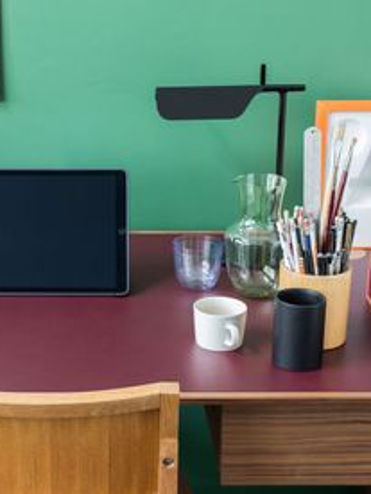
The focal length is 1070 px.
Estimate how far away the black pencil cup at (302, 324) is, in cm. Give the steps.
Edge pixels: (300, 287), (296, 371)
True size ~ 12.5 cm
Apparent size = sqrt((300 - 296)**2 + (371 - 287)**2) = 84 px
Depth = focal length * true size / apparent size = 1070 * 12.5 / 84 = 159.2 cm
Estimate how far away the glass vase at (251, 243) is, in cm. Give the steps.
Edge pixels: (258, 173), (248, 297)
True size ~ 22.6 cm
Apparent size = sqrt((258 - 248)**2 + (297 - 173)**2) = 124 px
Depth = focal length * true size / apparent size = 1070 * 22.6 / 124 = 195.0 cm
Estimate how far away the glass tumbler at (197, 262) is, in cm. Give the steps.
Edge pixels: (197, 234), (197, 290)
True size ~ 10.3 cm
Apparent size = 290 - 234 = 56 px
Depth = focal length * true size / apparent size = 1070 * 10.3 / 56 = 196.8 cm
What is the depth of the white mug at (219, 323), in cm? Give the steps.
Edge pixels: (219, 295), (219, 352)
True size ~ 8.8 cm
Apparent size = 352 - 295 = 57 px
Depth = focal length * true size / apparent size = 1070 * 8.8 / 57 = 165.2 cm
